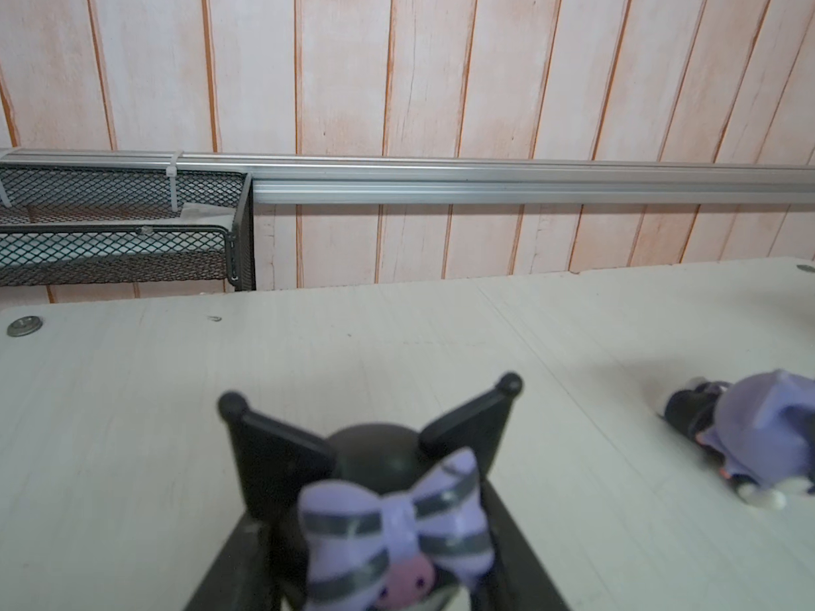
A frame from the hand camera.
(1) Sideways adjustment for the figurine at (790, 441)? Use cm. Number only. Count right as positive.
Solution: 11.4
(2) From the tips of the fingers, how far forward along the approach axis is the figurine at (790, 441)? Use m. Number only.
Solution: 0.025
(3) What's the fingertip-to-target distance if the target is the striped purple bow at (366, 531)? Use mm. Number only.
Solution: 35
